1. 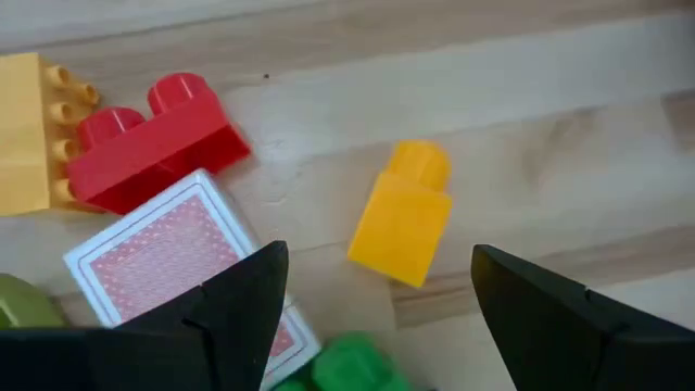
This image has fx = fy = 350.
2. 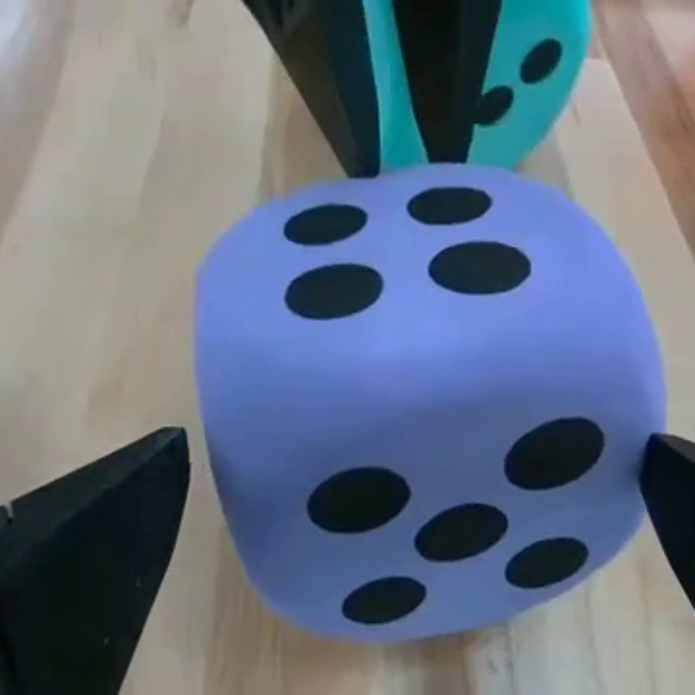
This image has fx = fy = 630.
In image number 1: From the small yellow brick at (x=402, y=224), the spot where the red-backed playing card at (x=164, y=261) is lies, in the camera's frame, 94 mm left, 15 mm down and 7 mm forward.
